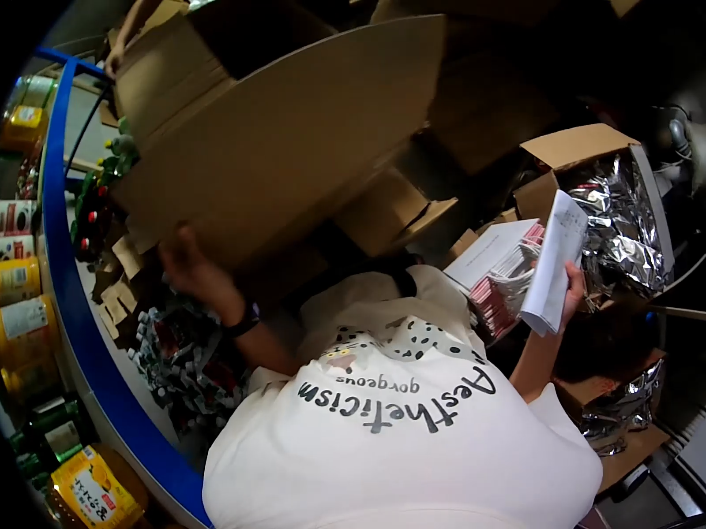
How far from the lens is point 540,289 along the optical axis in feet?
0.919

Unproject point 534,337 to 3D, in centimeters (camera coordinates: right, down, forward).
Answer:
(27.6, 11.2, 33.6)

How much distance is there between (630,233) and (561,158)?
0.266 m

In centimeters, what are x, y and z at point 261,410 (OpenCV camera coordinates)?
(-10.0, 15.1, 24.3)

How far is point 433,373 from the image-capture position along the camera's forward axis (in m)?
0.250

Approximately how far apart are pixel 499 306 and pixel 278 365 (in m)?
0.412

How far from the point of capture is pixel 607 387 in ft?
1.362

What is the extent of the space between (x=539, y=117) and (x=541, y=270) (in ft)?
3.760

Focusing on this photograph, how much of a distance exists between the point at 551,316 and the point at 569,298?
2.75 inches

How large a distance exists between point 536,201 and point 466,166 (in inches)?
24.71

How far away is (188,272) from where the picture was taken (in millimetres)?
270

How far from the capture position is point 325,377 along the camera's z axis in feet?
0.827

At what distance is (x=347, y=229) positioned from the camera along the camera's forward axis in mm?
687

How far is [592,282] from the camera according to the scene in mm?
408

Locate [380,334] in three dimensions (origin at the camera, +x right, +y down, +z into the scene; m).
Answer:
(0.037, 0.097, 0.366)

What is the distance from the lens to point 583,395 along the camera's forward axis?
45.8cm

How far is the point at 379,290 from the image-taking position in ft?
1.561
